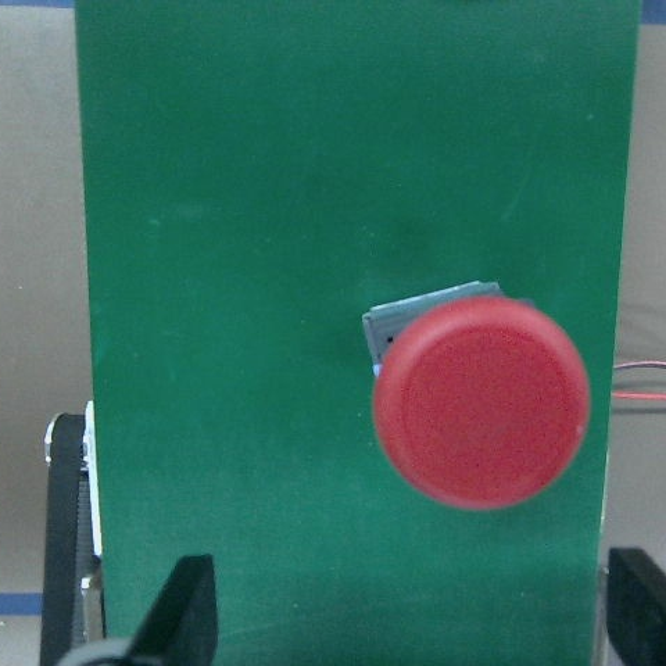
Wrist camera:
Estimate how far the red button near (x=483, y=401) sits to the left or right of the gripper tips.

0.6 inches right

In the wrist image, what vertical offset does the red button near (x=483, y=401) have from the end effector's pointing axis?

1.8 inches up

